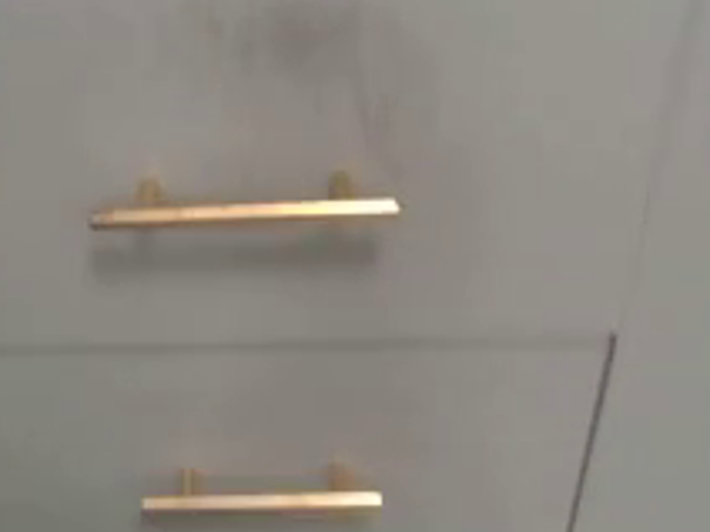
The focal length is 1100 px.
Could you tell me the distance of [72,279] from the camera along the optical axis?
1.891 ft

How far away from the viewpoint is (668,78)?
51.8cm

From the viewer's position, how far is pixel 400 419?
67.0 centimetres

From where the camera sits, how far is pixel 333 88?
51.2cm

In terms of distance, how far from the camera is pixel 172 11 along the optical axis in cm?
48.0

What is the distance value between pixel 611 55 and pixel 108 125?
0.23 metres

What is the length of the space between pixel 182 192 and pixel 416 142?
11.9 centimetres

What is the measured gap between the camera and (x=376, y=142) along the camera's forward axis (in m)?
0.53

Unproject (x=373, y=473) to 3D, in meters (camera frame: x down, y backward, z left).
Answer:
(0.135, -0.706, -0.011)

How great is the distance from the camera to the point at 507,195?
561mm

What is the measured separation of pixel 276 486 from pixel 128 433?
107 mm

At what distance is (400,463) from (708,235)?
0.24m

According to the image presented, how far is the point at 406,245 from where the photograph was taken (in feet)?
1.89

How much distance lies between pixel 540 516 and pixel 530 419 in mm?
107

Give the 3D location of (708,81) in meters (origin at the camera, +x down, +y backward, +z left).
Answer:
(-0.084, -0.521, -0.161)

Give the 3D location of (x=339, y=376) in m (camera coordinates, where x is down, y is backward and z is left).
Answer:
(0.065, -0.642, 0.010)

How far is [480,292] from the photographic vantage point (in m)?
0.60

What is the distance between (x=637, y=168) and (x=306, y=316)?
19.0cm
